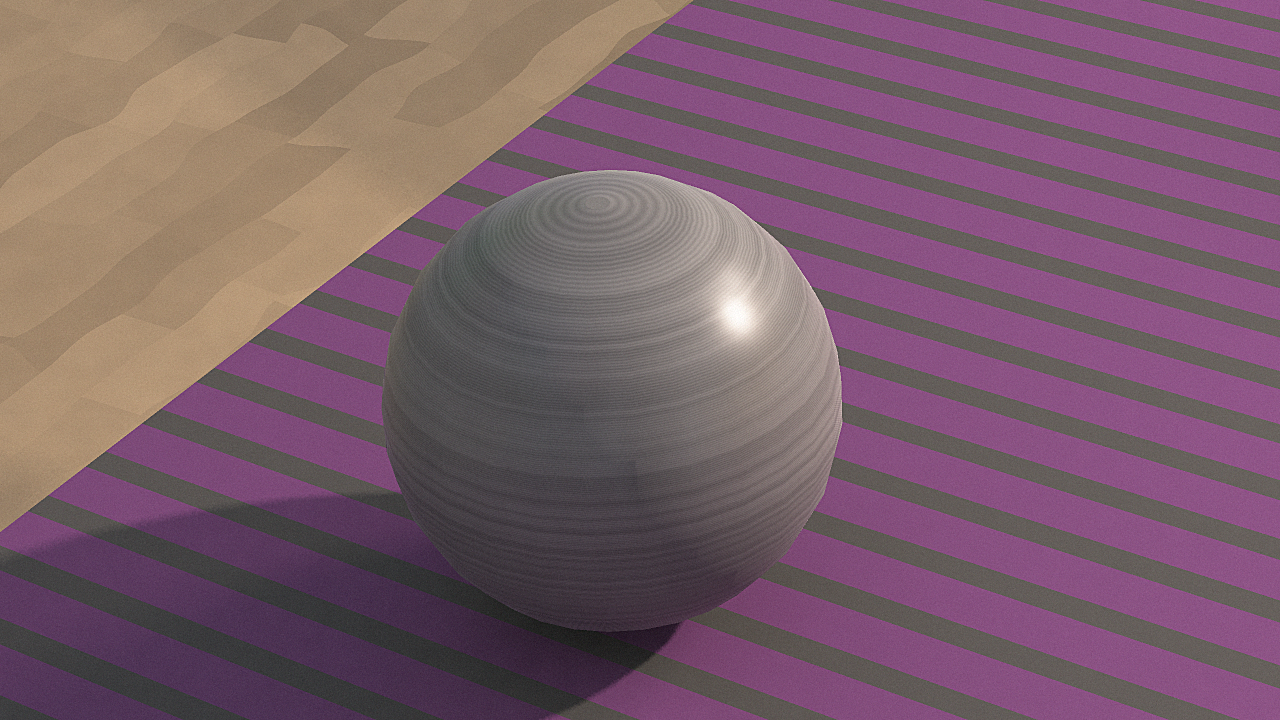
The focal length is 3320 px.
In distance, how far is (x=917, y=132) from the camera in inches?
24.00

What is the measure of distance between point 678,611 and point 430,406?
4.6 cm

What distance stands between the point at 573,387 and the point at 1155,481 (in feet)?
0.366

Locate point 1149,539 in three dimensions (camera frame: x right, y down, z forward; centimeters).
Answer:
(7.7, 2.7, 50.3)

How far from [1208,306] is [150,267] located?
1.407 meters

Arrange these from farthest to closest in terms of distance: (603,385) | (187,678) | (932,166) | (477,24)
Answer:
(477,24) → (932,166) → (187,678) → (603,385)

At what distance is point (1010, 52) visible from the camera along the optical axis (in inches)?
24.92

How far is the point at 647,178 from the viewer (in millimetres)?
474

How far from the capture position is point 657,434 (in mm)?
450

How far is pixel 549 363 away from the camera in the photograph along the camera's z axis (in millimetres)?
450

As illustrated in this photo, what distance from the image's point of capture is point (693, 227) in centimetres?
46.3

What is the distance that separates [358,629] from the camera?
1.624 ft

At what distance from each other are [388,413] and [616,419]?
4.0 centimetres

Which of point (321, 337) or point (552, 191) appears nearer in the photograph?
point (552, 191)

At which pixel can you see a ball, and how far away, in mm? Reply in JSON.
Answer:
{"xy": [612, 401], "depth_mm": 449}

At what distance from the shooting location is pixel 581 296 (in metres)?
0.452

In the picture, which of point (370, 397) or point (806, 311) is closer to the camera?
point (806, 311)

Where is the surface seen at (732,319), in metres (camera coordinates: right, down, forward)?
(0.013, -0.006, 0.456)
